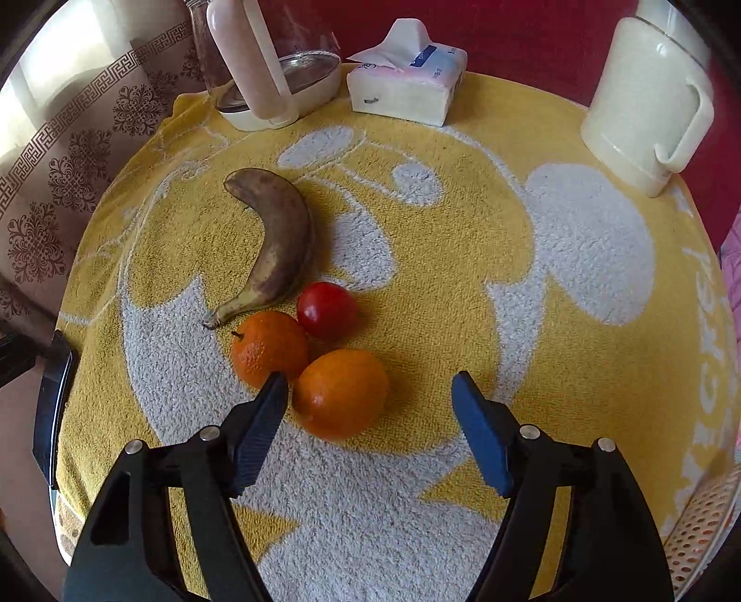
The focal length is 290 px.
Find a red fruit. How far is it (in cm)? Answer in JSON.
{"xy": [325, 308], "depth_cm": 13.6}
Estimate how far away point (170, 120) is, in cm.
26.7
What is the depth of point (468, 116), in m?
0.221
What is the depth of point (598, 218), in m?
0.163
